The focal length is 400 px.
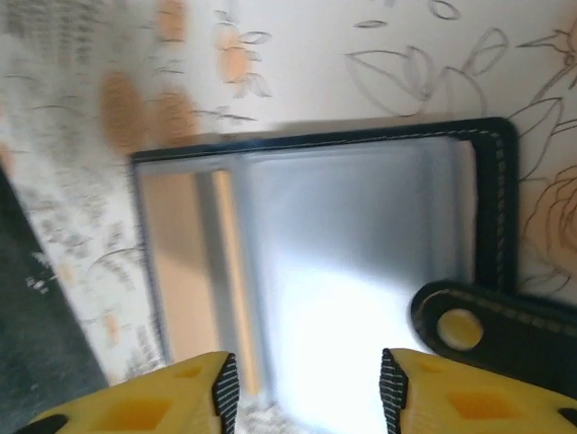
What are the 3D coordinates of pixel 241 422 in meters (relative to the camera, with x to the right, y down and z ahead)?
(-0.021, 0.093, 0.178)

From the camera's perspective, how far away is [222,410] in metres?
0.089

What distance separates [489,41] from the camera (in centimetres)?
8.6

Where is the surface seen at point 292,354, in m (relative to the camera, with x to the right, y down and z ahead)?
(0.001, 0.046, 0.133)

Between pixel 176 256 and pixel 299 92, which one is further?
pixel 176 256

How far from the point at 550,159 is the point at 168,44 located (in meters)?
0.138

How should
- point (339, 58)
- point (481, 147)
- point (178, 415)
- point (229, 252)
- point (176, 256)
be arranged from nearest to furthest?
point (178, 415) < point (481, 147) < point (339, 58) < point (229, 252) < point (176, 256)

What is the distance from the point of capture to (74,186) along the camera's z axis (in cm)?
23.5

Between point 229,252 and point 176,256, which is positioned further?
point 176,256

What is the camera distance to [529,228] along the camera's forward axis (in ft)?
0.289

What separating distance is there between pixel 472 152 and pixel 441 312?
0.038 metres

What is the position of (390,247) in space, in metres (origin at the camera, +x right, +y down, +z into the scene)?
(0.026, 0.008, 0.101)

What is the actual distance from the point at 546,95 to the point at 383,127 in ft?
0.126

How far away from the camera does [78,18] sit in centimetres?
19.3

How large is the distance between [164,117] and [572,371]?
6.26 inches

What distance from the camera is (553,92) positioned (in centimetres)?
8.0

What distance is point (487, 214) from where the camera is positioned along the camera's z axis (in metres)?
0.088

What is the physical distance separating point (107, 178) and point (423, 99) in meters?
0.169

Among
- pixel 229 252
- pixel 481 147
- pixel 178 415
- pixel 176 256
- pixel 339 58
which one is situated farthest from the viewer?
pixel 176 256

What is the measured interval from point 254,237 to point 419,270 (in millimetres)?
56

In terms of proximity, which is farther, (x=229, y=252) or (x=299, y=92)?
(x=229, y=252)

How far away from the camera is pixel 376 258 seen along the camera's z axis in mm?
104

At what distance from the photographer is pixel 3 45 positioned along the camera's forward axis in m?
0.257
